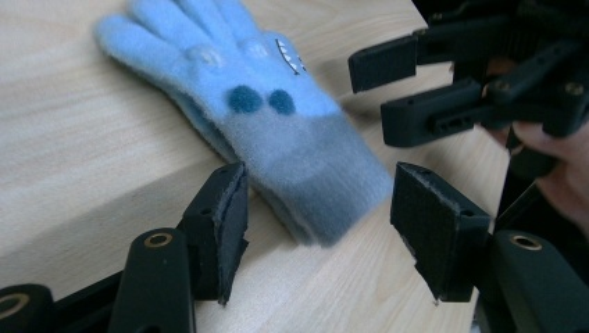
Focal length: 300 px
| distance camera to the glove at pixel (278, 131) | 12.1 centimeters. |
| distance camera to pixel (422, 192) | 8.3 centimeters. |
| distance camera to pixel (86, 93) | 10.5 centimeters. |
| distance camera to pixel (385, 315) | 15.0 centimeters. |
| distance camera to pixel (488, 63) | 17.5 centimeters. |
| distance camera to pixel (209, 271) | 7.0 centimeters. |
